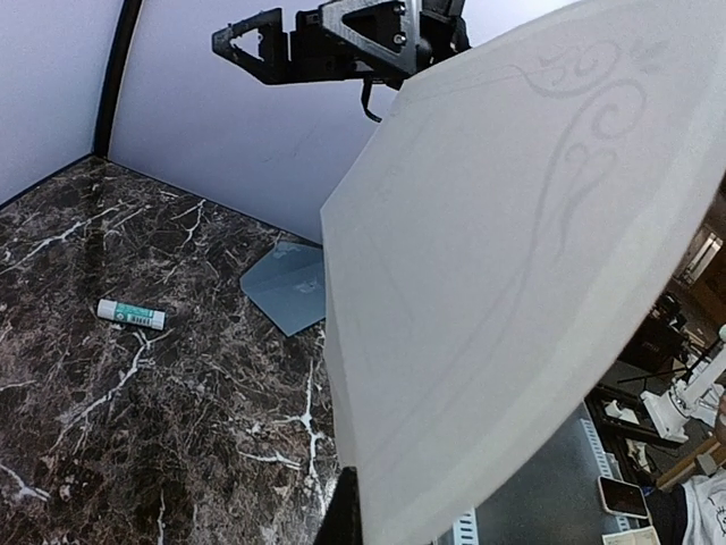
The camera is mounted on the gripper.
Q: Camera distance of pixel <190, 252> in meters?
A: 0.60
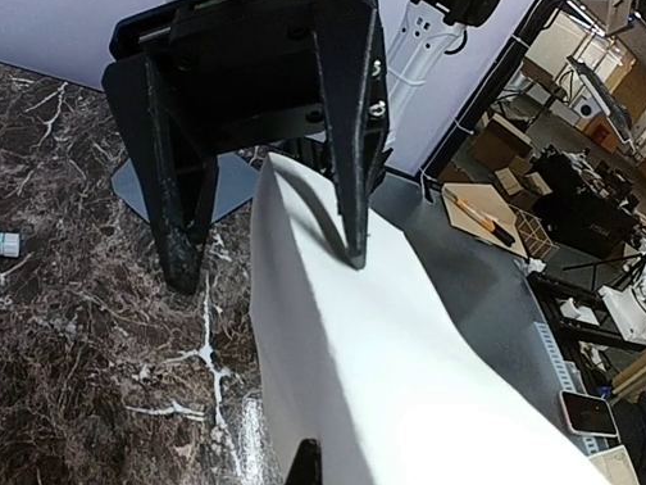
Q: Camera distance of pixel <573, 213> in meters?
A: 3.13
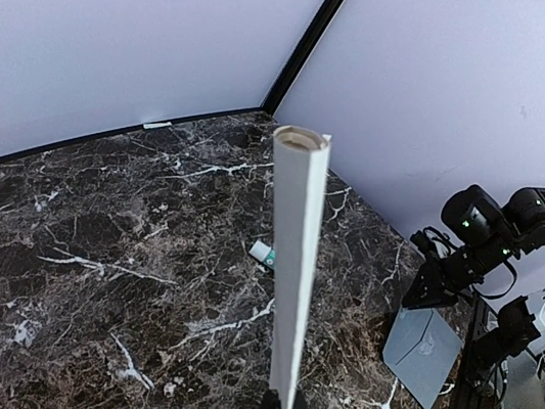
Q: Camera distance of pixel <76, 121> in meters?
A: 0.49
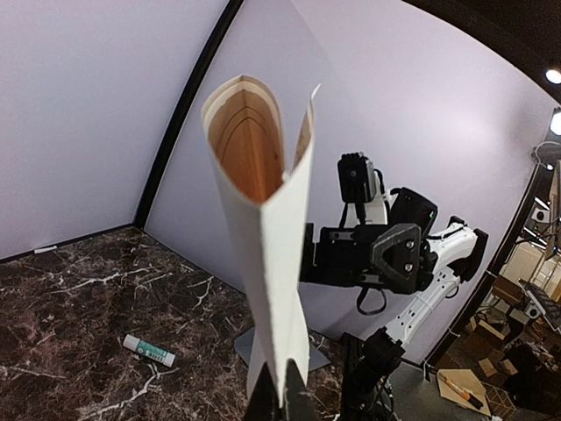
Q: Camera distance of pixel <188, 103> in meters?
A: 0.83
